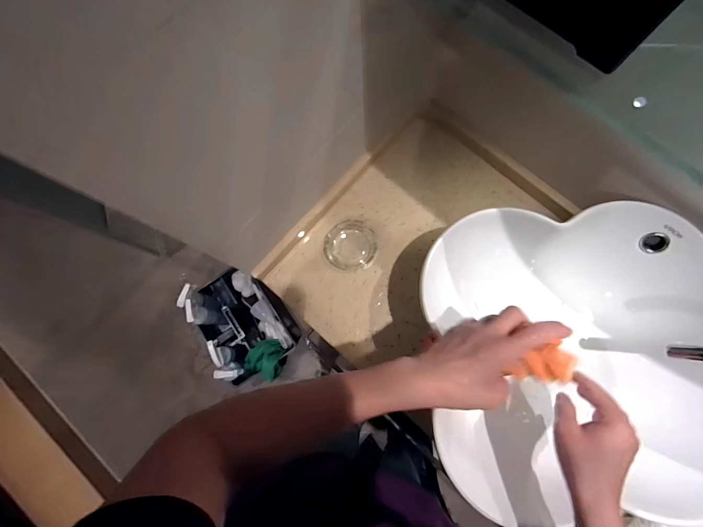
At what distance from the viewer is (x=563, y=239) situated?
1.844 feet

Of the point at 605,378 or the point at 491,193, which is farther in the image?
the point at 491,193

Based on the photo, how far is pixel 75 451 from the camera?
1.26 meters

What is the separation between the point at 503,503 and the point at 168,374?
1.31m

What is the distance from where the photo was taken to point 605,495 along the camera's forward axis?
1.105 feet

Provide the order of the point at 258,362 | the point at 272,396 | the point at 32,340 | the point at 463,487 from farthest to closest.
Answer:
the point at 32,340, the point at 258,362, the point at 463,487, the point at 272,396

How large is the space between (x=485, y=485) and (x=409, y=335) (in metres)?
0.27

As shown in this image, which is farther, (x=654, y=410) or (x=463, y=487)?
(x=654, y=410)

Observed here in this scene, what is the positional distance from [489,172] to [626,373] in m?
0.44

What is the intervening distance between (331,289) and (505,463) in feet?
1.36

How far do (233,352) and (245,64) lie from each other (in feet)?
3.29

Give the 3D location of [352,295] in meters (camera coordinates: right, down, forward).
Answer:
(0.003, 0.067, 0.690)

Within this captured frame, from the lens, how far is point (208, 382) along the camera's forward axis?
4.380 feet

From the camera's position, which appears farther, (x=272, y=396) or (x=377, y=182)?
(x=377, y=182)

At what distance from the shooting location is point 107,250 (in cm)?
137.7

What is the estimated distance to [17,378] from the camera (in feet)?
4.32

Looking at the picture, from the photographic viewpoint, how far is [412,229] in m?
0.70

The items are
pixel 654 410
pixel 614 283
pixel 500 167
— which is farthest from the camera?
pixel 500 167

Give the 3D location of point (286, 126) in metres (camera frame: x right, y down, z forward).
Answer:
(-0.085, -0.180, 0.437)

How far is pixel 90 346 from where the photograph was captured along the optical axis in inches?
53.94

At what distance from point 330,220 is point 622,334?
1.877 feet

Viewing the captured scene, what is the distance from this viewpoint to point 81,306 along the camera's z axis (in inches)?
54.31

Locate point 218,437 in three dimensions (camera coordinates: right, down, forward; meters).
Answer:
(-0.118, 0.154, 0.296)
